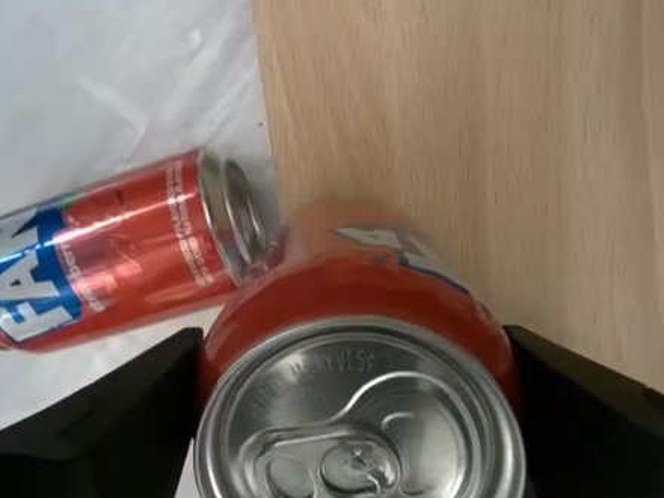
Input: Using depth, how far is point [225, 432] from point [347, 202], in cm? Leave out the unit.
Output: 12.1
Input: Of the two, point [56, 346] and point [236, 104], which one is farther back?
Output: point [236, 104]
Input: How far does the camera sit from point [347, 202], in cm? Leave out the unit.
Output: 18.8
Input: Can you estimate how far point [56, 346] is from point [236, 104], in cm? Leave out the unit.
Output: 13.3
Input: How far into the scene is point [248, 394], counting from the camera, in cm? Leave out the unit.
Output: 7.8
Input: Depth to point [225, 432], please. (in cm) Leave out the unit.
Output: 7.9
